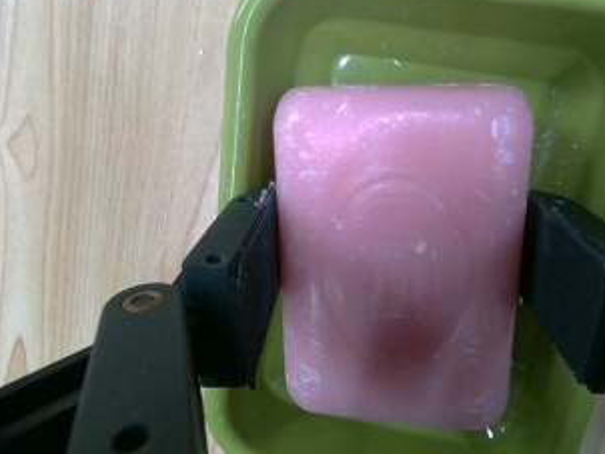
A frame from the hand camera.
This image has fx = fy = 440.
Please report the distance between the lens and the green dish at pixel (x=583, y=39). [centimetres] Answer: 9.0
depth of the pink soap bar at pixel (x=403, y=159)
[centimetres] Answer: 7.4
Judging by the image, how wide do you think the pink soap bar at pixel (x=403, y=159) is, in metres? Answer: 0.044
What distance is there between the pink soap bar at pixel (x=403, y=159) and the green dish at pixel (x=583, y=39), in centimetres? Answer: 5.0
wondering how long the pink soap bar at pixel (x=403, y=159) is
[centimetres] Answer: 6.3
